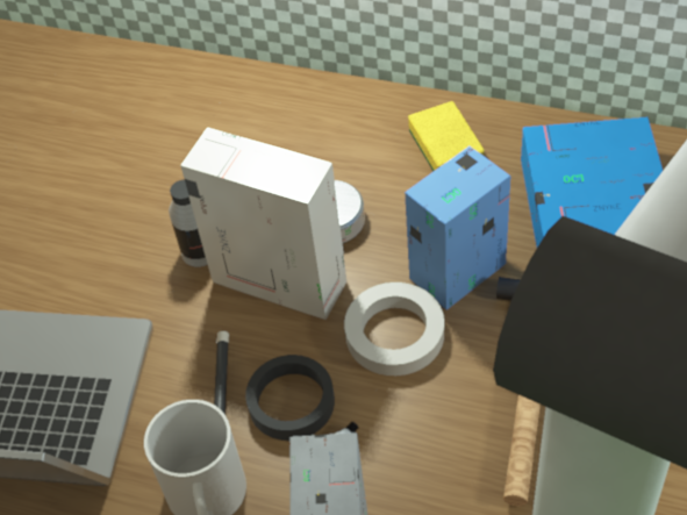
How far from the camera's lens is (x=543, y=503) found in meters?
0.56

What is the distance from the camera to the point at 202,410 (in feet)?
3.97

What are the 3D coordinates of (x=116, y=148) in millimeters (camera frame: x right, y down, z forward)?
(-311, -150, 1591)

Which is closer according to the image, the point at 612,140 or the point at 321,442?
the point at 321,442

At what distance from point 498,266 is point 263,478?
386mm

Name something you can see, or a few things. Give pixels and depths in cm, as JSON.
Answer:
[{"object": "sponge", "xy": [442, 134], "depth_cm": 152.0}, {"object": "mug", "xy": [191, 450], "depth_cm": 127.2}]

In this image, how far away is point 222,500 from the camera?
120.7cm

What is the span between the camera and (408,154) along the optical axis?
5.062ft

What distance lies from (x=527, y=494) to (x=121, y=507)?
1.428 feet

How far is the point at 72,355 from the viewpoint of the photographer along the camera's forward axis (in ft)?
4.49

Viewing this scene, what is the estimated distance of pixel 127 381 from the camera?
1.34 meters

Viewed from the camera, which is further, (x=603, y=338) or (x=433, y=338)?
(x=433, y=338)

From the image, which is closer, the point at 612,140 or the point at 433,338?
the point at 433,338

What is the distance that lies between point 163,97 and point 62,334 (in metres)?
0.42

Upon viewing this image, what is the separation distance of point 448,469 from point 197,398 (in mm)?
300

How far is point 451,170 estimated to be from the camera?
130.3 centimetres

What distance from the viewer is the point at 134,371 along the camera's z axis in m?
1.35

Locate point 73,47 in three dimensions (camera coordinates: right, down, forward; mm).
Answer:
(-402, -313, 1728)
